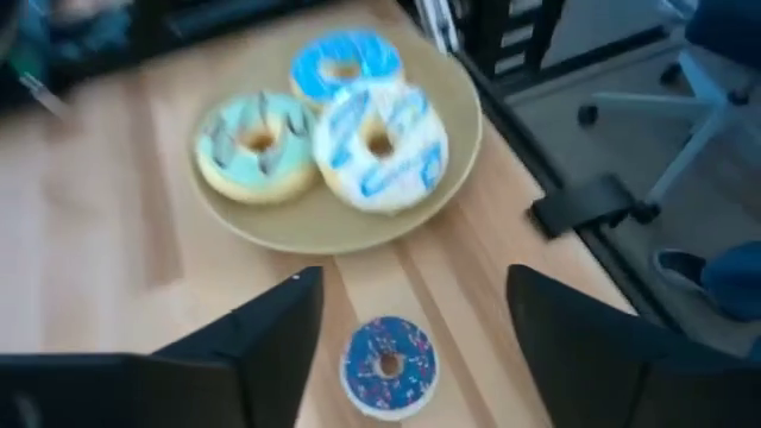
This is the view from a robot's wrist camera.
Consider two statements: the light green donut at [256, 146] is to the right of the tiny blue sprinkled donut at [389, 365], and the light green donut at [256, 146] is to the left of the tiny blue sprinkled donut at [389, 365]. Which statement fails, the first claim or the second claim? the first claim
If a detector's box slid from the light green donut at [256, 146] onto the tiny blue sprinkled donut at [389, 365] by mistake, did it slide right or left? right
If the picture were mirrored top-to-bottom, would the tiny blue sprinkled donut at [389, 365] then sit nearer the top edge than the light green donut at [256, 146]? yes
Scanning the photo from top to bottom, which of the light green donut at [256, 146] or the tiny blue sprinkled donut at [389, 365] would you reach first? the light green donut
